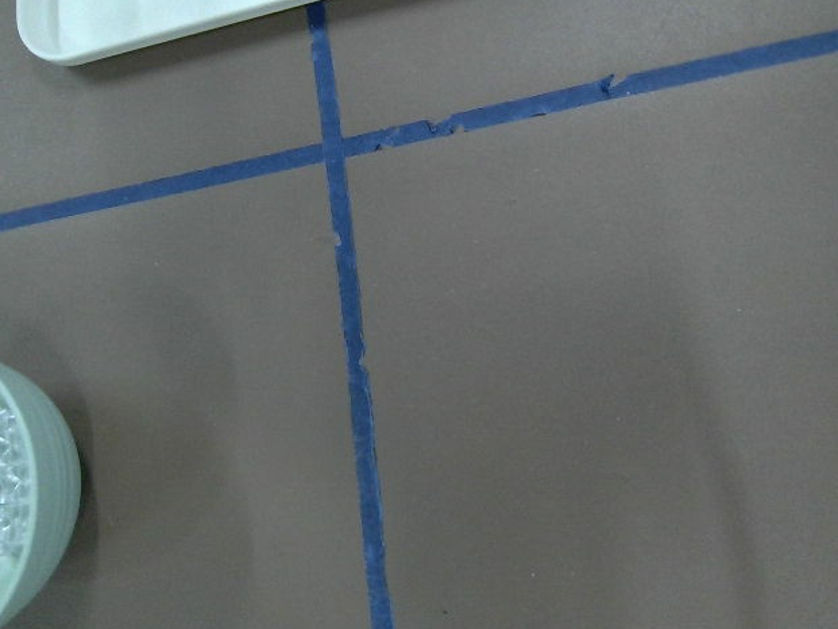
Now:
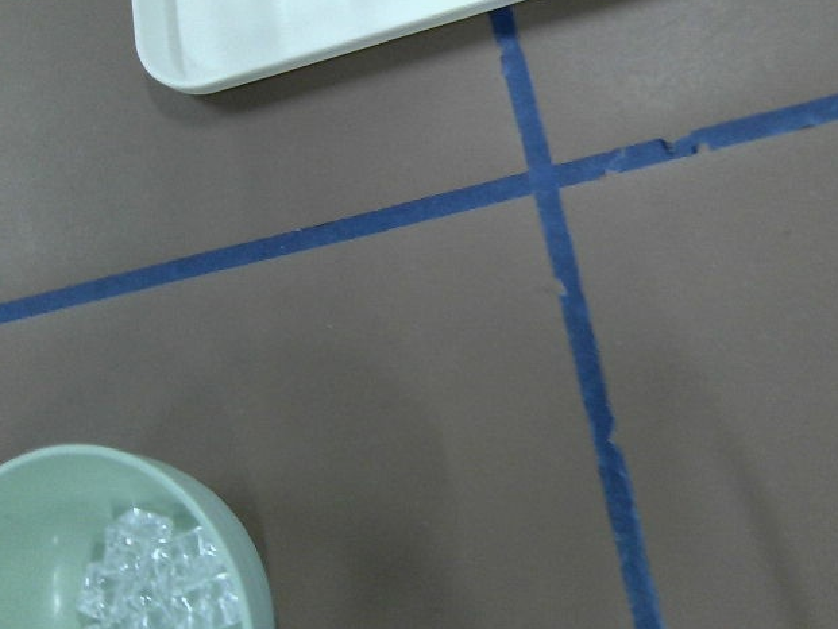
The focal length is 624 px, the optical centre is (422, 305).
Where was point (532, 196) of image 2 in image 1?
[323, 163]
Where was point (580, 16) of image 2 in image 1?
[376, 15]
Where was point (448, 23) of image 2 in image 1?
[273, 15]
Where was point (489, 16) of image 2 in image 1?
[305, 10]
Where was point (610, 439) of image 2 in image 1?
[359, 361]
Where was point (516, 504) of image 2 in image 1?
[284, 412]
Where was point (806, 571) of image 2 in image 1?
[495, 472]
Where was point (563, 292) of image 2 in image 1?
[338, 243]
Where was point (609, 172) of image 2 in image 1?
[384, 146]
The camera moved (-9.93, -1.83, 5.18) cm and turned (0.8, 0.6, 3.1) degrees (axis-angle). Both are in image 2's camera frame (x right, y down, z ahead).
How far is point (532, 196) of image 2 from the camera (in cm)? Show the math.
Match in image 1: (323, 163)
Lens distortion: small
Without the rotation = (323, 163) rotated by (-0.8, -0.6, -3.1) degrees = (309, 178)
Shift in x = 309 - 532 = -223 px
Pixels from centre = 309 - 422 = -113 px
Depth = (focal length × move right - pixels from centre × move ahead) / shift = (624 × (-9.93) - (-113) × 5.18) / (-223) = (-6196.32 - (-585.34)) / (-223) = -5610.98 / (-223) = 25.2 cm
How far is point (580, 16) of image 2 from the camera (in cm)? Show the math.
Match in image 1: (376, 15)
Lens distortion: small
Without the rotation = (376, 15) rotated by (-0.8, -0.6, -3.1) degrees = (354, 28)
Shift in x = 354 - 580 = -226 px
Pixels from centre = 354 - 422 = -68 px
Depth = (focal length × move right - pixels from centre × move ahead) / shift = (624 × (-9.93) - (-68) × 5.18) / (-226) = (-6196.32 - (-352.24)) / (-226) = -5844.08 / (-226) = 25.9 cm
